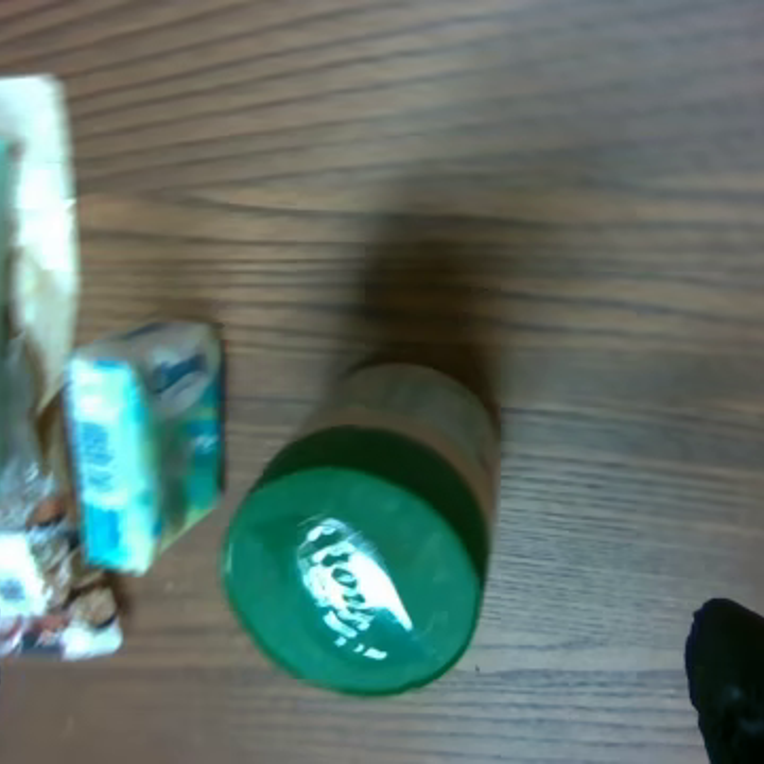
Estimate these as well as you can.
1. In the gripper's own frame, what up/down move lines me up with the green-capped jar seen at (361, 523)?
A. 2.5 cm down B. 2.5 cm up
A
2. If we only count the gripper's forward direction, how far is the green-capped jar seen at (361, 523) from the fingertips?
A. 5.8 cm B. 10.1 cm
A
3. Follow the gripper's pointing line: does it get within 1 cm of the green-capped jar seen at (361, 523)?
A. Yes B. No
B
